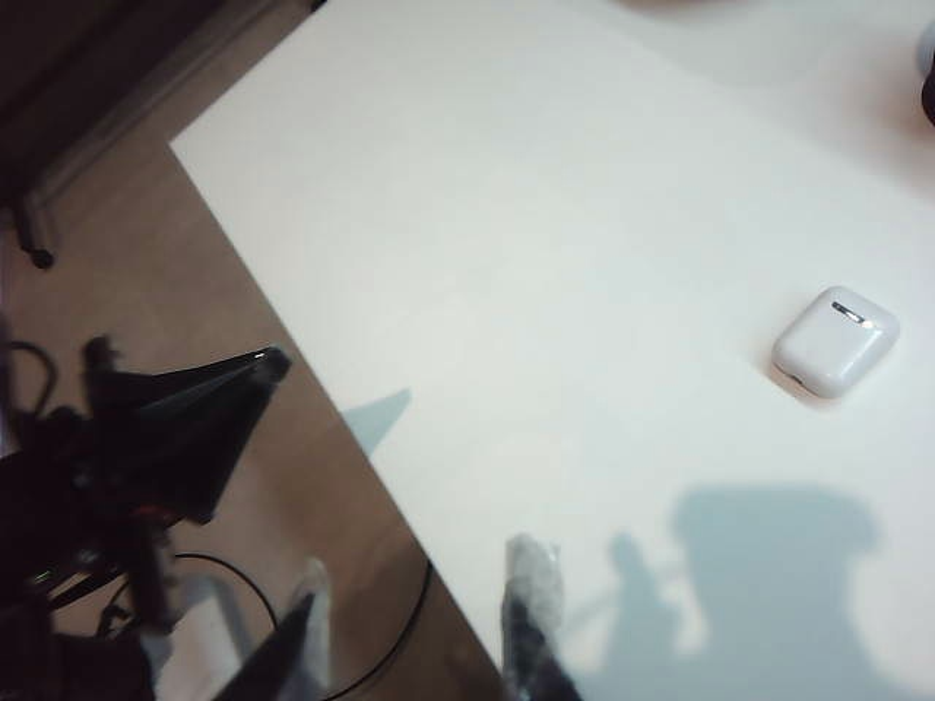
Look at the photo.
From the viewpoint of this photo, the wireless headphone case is 339 millimeters away.
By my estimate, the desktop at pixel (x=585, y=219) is 462 millimeters from the camera.
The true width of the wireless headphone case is 56 millimeters.
